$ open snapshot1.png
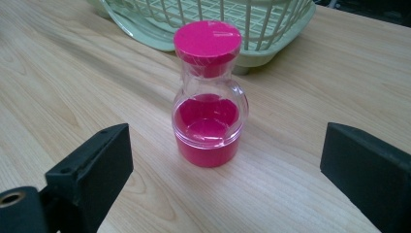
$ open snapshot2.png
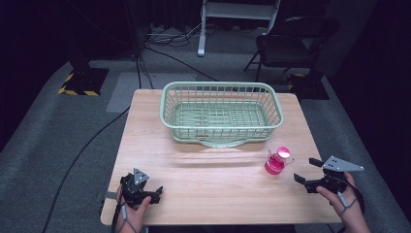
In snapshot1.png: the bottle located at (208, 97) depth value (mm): 151
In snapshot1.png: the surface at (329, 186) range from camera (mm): 191
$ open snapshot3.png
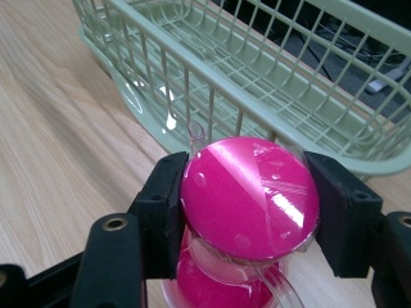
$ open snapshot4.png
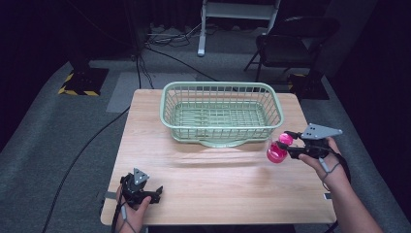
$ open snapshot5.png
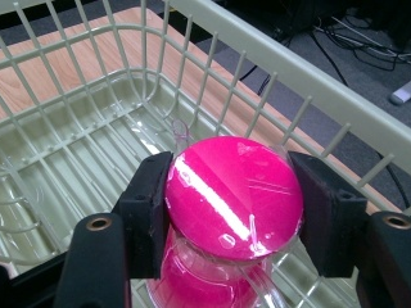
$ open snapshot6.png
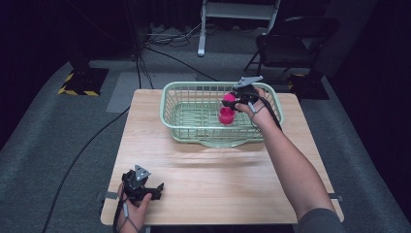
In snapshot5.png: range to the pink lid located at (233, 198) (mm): 83
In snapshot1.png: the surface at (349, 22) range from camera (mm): 382
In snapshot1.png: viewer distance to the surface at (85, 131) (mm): 233
